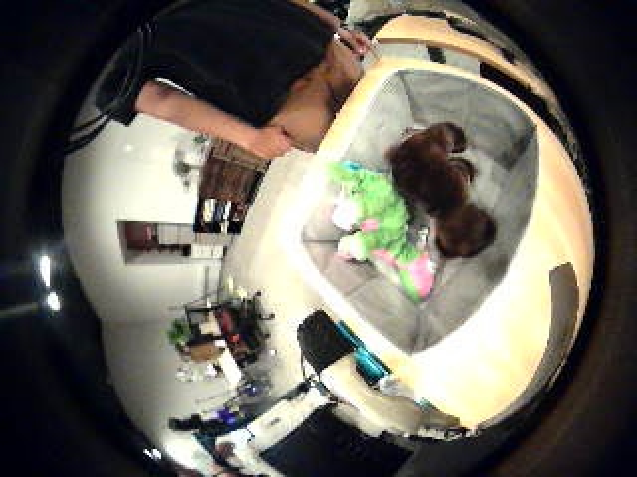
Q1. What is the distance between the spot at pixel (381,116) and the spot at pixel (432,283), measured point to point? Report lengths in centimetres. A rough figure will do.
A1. Straight line: 28 centimetres.

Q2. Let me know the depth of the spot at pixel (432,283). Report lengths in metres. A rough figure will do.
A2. Estimated at 0.20 metres.

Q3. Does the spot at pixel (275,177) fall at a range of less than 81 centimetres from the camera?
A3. No.

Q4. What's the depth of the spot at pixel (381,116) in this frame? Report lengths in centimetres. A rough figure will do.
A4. 18 centimetres from the camera.

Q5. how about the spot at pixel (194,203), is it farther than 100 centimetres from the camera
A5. Yes.

